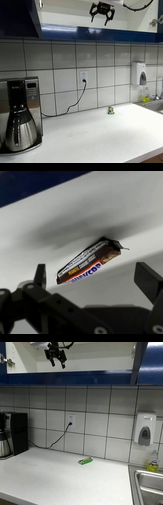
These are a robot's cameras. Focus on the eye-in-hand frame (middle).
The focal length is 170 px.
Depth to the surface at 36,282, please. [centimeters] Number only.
11.9
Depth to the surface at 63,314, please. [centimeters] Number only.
8.0
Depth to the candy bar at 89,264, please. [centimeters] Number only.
23.5
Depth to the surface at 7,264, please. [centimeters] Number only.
19.8
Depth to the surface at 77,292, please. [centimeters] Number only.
41.1
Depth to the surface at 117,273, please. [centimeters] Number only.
40.7
